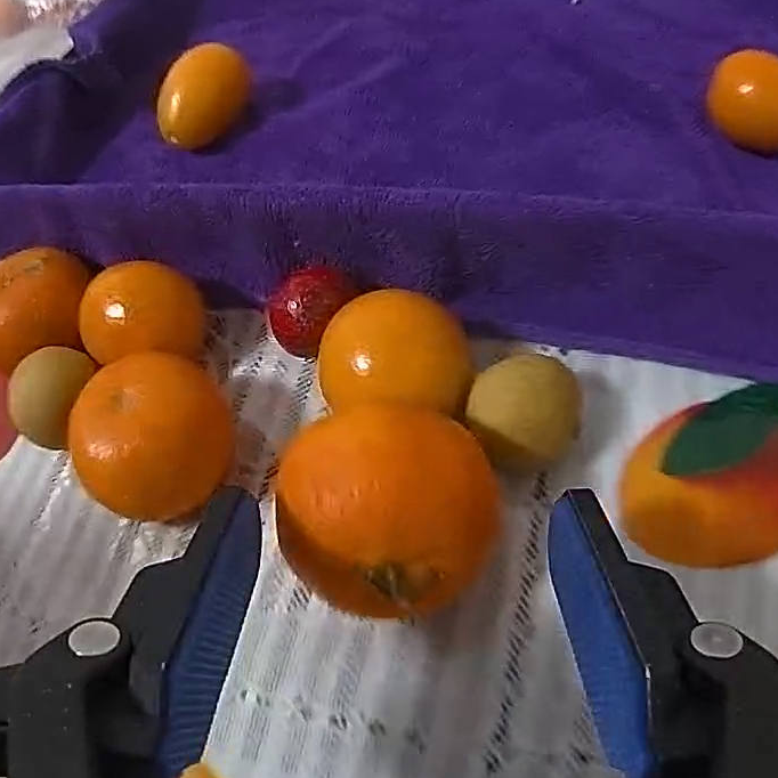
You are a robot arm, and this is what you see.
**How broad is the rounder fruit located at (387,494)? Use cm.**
3.8 cm

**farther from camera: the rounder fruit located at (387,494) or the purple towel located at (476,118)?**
The purple towel

